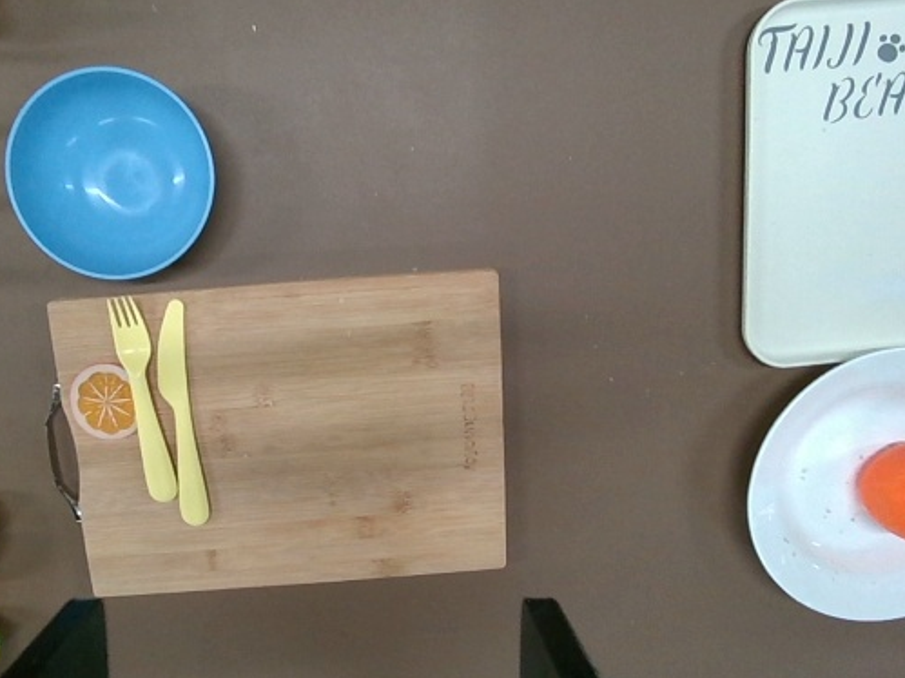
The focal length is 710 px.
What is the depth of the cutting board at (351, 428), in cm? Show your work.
Actual size ≈ 32.1 cm
Opposite edges: (76, 447), (501, 418)
Apparent size = √((501 - 76)² + (447 - 418)²) = 426 px
Depth = focal length · actual size / apparent size = 710 · 32.1 / 426 = 53.5 cm
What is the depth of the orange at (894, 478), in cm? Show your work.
Actual size ≈ 6.8 cm
Opposite edges: (894, 445), (894, 533)
Apparent size = 533 - 445 = 88 px
Depth = focal length · actual size / apparent size = 710 · 6.8 / 88 = 54.9 cm
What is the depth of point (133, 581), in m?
0.551
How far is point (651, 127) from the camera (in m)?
0.508
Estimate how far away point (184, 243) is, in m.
0.468
